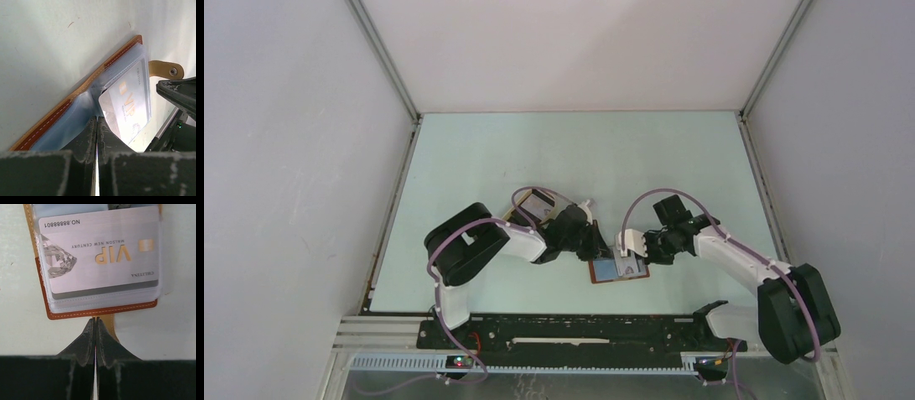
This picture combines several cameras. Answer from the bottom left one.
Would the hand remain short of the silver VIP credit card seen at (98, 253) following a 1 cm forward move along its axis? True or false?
true

